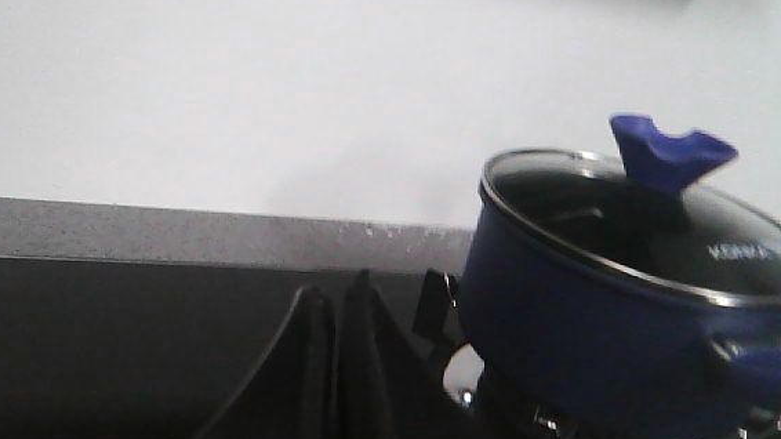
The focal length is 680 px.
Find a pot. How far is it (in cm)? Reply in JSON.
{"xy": [620, 290], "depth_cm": 28.3}
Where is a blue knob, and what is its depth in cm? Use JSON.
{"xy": [665, 163], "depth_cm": 31.1}
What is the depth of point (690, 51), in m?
0.628
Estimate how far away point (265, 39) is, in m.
0.543
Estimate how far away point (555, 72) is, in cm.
60.8
